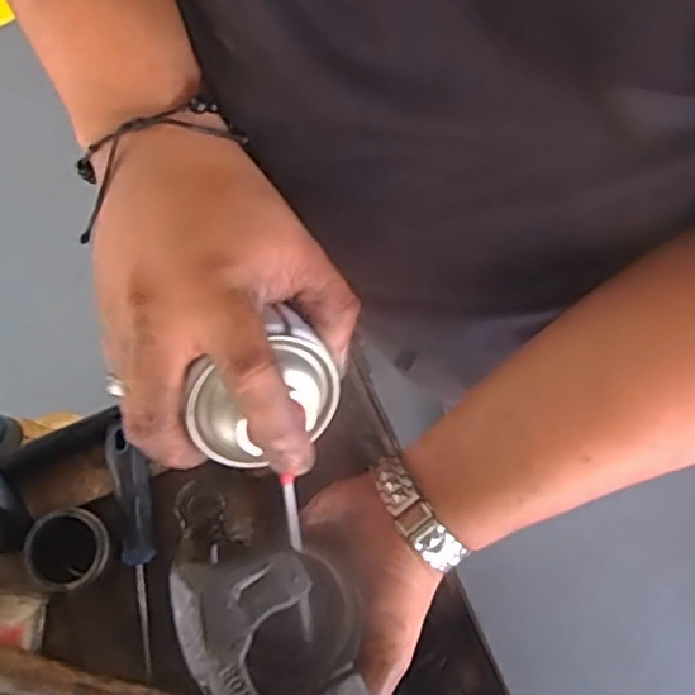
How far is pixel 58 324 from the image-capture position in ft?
5.475

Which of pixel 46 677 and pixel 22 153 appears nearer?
pixel 46 677

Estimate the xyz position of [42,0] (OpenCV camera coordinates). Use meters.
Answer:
(-0.120, -0.137, 0.307)

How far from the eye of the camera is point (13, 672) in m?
0.472

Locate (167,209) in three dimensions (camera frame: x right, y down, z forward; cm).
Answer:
(-7.0, -5.4, 29.9)

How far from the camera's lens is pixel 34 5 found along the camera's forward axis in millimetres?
308

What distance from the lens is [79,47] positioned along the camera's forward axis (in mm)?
304

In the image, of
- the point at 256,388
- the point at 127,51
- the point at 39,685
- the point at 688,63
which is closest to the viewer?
the point at 688,63

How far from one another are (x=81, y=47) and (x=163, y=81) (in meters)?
0.033

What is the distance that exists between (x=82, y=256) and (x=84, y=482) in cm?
131.8

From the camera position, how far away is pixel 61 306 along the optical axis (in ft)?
5.547

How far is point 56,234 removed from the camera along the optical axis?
168.5 centimetres

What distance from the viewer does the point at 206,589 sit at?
0.295 metres

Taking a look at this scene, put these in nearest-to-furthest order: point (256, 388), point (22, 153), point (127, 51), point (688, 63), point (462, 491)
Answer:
point (688, 63)
point (256, 388)
point (127, 51)
point (462, 491)
point (22, 153)

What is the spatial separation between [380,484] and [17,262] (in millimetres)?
1473

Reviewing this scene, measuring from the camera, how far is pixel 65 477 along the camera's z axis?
20.52 inches

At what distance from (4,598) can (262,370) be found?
0.350 m

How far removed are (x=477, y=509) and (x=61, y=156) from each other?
5.087 feet

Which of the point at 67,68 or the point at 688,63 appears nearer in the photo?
the point at 688,63

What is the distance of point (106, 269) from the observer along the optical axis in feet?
1.010

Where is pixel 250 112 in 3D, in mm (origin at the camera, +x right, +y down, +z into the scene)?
(-39, -94, 306)

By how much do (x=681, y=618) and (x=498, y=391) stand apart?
1184 mm
